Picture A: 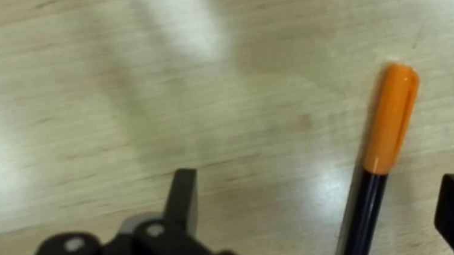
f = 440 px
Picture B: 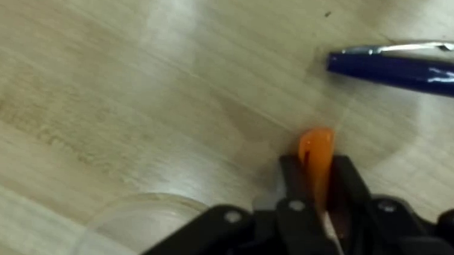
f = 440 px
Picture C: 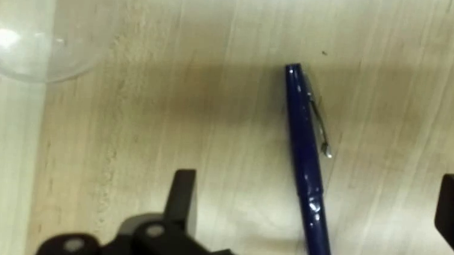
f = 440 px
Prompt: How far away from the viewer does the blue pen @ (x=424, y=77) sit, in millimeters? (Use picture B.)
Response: 144 millimeters

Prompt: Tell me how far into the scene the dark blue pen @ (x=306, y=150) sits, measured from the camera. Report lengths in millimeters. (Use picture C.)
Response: 191 millimeters

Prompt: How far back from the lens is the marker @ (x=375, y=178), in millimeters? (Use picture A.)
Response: 170 millimeters

